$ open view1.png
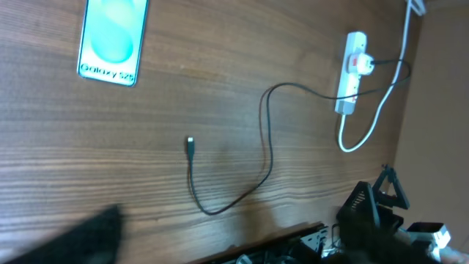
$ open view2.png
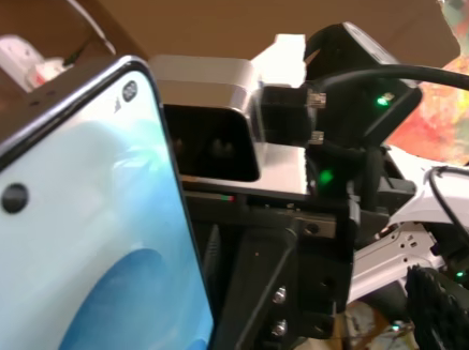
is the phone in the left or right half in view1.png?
Left
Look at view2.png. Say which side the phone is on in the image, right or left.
Left
